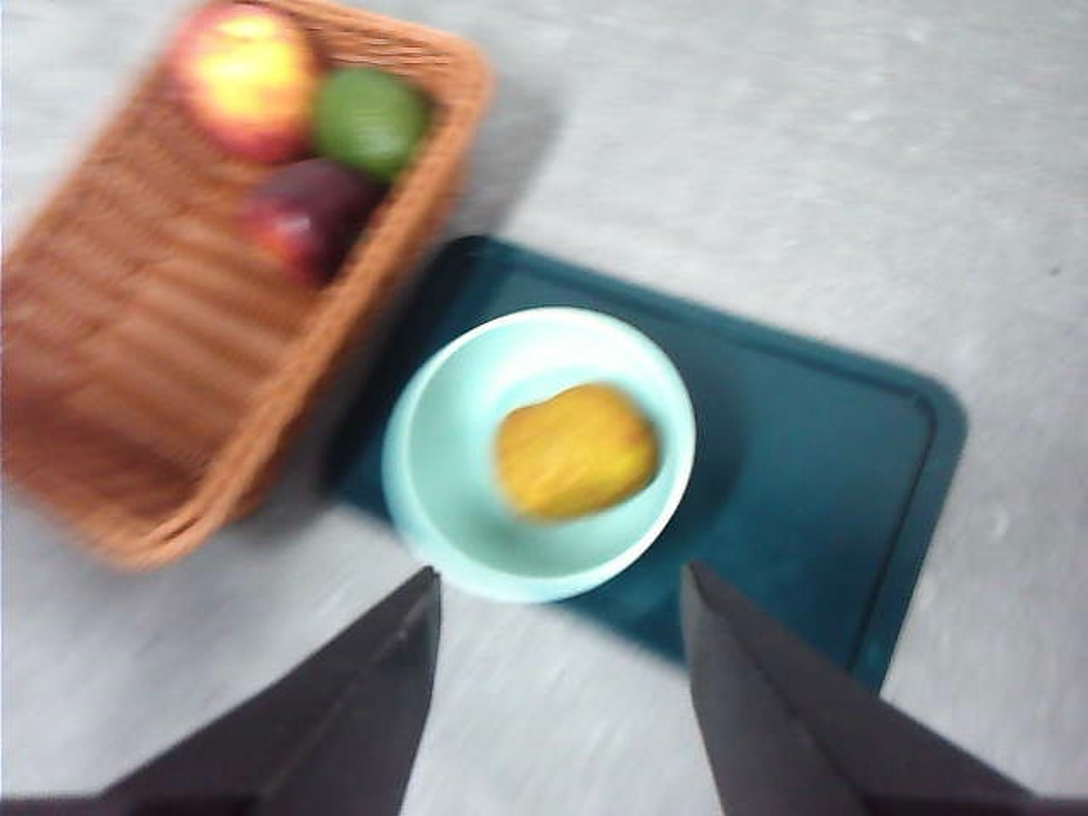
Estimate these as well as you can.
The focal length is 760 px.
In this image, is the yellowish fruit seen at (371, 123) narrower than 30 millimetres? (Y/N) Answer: N
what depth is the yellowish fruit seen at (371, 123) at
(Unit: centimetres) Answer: 37.0 centimetres
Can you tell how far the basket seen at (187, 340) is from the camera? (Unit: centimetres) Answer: 41.1 centimetres
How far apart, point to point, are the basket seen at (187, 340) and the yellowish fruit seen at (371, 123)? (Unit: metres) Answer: 0.154 metres
